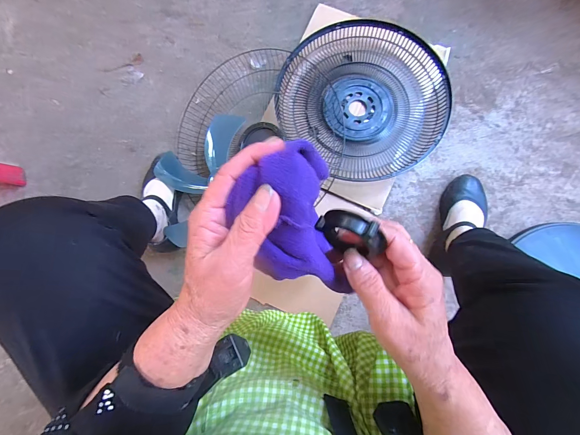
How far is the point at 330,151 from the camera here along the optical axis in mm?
694

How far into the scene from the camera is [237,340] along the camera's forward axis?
27.4 cm

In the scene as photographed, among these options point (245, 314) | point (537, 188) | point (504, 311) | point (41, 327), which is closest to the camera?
point (41, 327)

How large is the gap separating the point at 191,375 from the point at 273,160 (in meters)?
0.175

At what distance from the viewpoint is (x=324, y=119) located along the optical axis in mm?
704

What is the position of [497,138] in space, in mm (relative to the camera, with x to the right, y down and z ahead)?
(517, -196, 685)

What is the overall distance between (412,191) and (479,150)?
0.203 m

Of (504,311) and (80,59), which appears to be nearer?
(504,311)

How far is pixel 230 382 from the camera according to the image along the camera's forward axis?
1.103 feet

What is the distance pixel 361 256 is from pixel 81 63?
96.3 centimetres

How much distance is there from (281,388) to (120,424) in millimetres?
170

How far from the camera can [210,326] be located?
0.199 metres

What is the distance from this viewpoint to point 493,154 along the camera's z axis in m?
0.682

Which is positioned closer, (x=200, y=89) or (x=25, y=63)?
(x=200, y=89)

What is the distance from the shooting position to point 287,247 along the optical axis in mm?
189

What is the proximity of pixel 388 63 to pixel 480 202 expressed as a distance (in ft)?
1.373

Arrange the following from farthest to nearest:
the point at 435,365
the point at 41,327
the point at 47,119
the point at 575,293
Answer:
the point at 47,119 > the point at 575,293 > the point at 41,327 > the point at 435,365

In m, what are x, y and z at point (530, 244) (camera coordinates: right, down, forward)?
(0.534, 0.060, 0.611)

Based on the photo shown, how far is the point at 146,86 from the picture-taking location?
743 mm

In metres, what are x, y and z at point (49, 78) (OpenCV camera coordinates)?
(-0.667, -0.387, 0.764)

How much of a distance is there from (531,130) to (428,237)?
1.240 ft

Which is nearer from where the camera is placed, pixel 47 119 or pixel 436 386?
pixel 436 386

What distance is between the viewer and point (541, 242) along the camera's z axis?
0.608 meters
